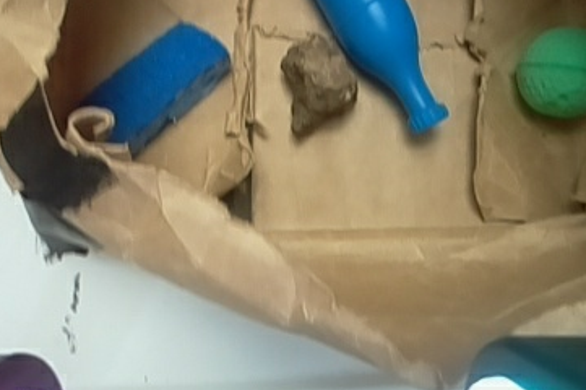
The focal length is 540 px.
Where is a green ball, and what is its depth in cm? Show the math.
Position in the image: (568, 69)
Opposite edges: (565, 28), (565, 117)
Size in pixels = 117 - 28 = 89 px
Actual size ≈ 3.8 cm
Distance from the camera = focal length · actual size / size in pixels = 540 · 3.8 / 89 = 23.1 cm
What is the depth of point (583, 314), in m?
0.13
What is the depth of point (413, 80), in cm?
22.4
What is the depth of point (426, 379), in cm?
11.9
